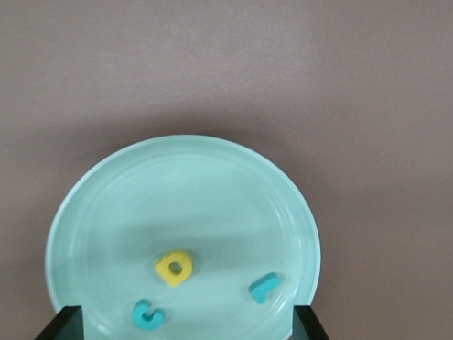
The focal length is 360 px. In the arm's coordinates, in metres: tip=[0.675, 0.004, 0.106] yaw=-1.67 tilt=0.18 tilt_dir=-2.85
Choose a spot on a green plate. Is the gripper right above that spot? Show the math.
Green plate: pixel (205, 197)
Going straight down, the gripper lands at: (187, 224)
Gap right in the picture ≈ 0.014 m
Gap up in the picture ≈ 0.020 m
Picture right, in the arm's axes = (cos(yaw), sin(yaw)) = (cos(-1.67), sin(-1.67)) = (-0.099, -0.995)
Picture up, in the arm's axes = (-sin(yaw), cos(yaw)) = (0.995, -0.099)
Move = gap right * picture right + gap up * picture up = 0.014 * (-0.099, -0.995) + 0.020 * (0.995, -0.099) = (0.019, -0.016) m
New position = tip + move = (0.675, 0.004) + (0.019, -0.016) = (0.694, -0.012) m
Distance to move = sqrt(0.019^2 + (-0.016)^2) = 0.025 m
Lined up (within 0.02 m)? 0.025 >= 0.02, so no
